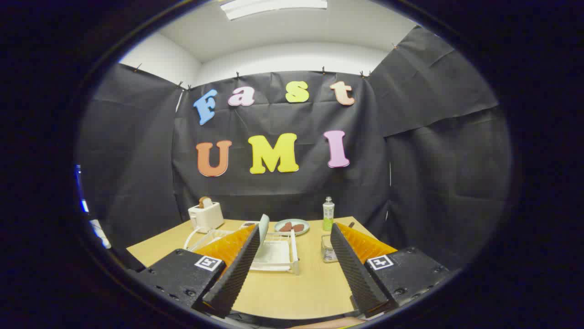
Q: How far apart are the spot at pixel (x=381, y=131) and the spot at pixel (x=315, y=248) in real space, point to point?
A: My estimate is 106.8 centimetres.
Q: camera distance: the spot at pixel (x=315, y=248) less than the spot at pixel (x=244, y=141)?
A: Yep.
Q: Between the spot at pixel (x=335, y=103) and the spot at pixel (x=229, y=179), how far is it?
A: Best guess: 105.3 centimetres.
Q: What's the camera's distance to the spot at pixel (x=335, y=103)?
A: The depth is 103.8 centimetres.
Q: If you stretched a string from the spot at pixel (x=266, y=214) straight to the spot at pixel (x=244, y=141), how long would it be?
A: 62.6 centimetres
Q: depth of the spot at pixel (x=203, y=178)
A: I'd say 97.9 centimetres.
